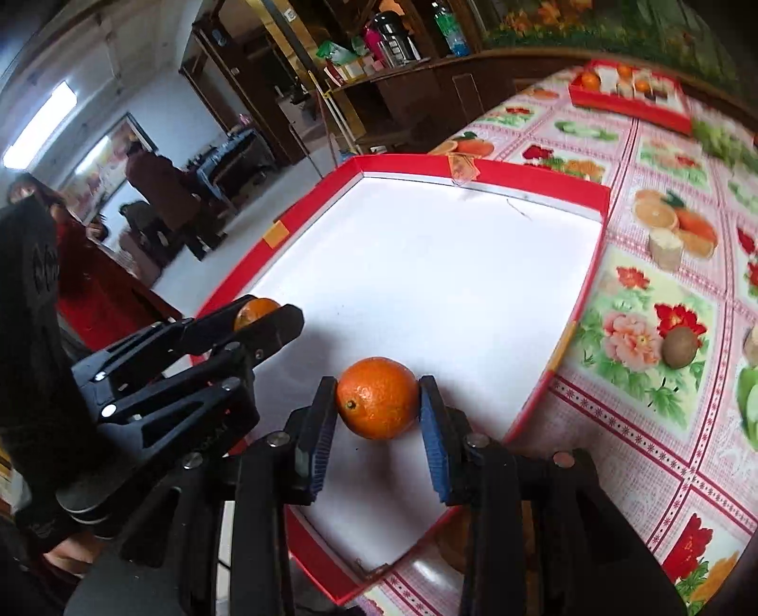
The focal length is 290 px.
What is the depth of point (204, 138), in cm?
337.5
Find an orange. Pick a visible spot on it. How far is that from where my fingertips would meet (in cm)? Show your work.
Where the fingertips would meet: pixel (377, 393), depth ≈ 12.9 cm
Orange: pixel (377, 392), depth ≈ 10.6 cm
Forward = object depth - fingertip depth = 10.6 - 12.9 = -2.3 cm
Right of the fingertips ≈ 0.0 cm
Down from the fingertips ≈ -0.7 cm
Total distance = √(forward² + right² + down²) = √((-2.3)² + 0.0² + (-0.7)²) = 2.4 cm
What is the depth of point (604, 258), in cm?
13.8
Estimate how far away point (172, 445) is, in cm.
6.5
